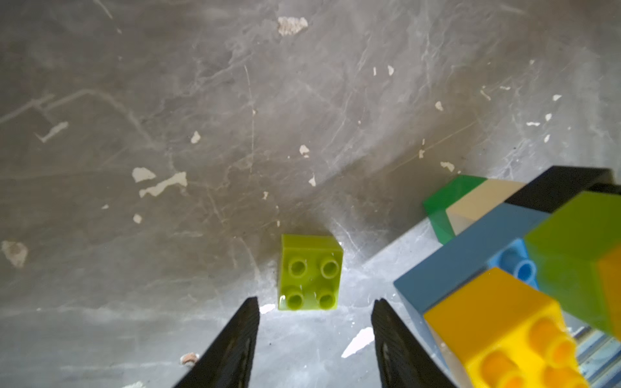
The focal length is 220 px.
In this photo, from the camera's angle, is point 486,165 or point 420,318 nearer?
point 420,318

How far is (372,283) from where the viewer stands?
0.140 meters

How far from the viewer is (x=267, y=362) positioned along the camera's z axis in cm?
13.4

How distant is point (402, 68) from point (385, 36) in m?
0.019

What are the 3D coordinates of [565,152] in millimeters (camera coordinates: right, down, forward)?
(181, -25, 154)

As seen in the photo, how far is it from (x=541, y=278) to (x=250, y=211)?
0.127 metres

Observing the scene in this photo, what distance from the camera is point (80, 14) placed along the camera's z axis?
3.68 inches

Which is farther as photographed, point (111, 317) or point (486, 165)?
point (486, 165)

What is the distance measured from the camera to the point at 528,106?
0.468 ft

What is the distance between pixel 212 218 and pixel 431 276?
107mm

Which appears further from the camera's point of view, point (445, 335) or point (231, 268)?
point (231, 268)

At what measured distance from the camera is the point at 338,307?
138 millimetres

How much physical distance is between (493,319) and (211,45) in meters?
0.149

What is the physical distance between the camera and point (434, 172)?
137 mm

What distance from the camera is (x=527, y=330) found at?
0.198ft

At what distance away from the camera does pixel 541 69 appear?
0.461ft

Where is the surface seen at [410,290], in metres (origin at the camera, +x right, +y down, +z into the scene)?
(0.040, 0.038, 0.088)

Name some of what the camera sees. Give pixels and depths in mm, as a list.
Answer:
- loose lime brick (311, 272): 109 mm
